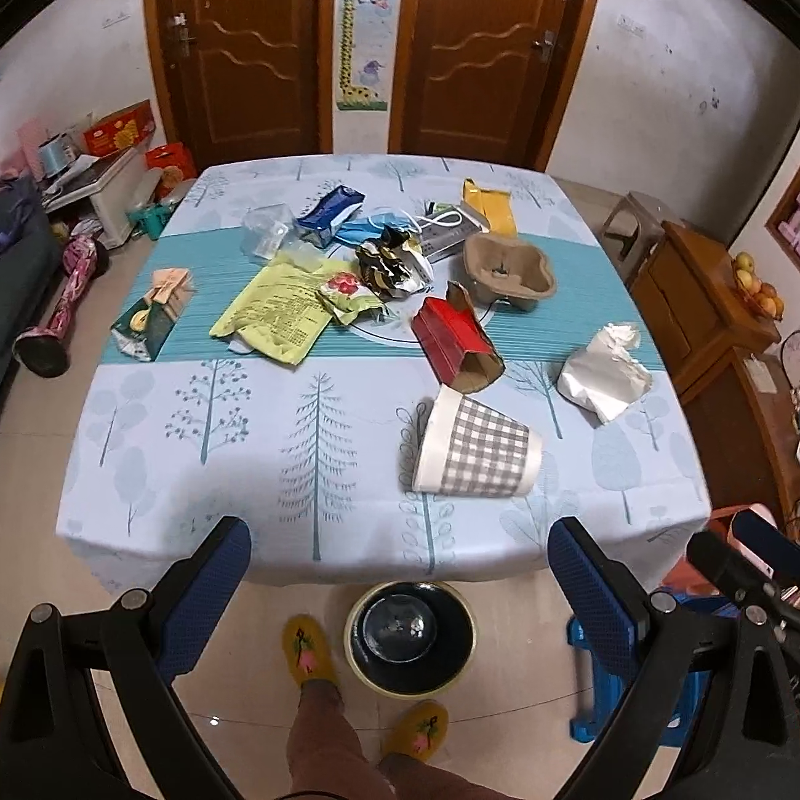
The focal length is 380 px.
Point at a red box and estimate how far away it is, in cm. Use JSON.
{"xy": [454, 344], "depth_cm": 29.8}
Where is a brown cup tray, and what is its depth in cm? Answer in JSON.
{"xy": [508, 271], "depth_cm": 40.3}
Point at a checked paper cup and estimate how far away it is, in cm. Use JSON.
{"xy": [472, 445], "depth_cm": 25.5}
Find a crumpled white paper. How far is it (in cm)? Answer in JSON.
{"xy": [606, 372], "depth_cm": 29.4}
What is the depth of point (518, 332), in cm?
37.1
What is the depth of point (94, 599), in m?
0.715
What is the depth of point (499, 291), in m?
0.340
